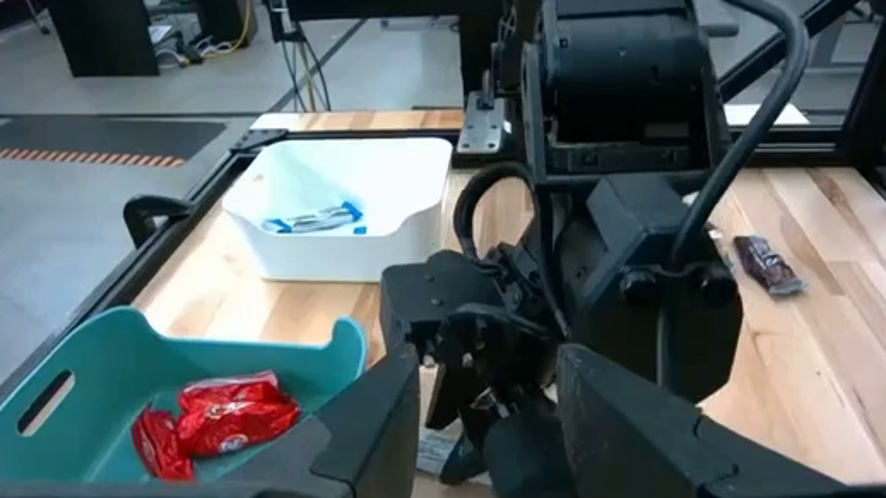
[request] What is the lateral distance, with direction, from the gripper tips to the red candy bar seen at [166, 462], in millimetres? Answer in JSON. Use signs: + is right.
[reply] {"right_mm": -182}
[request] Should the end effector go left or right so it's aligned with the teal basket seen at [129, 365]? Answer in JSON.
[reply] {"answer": "left"}
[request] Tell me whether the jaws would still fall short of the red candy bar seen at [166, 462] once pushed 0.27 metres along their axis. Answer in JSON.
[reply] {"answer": false}
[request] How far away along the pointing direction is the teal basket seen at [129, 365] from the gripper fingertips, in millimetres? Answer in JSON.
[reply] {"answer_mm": 246}
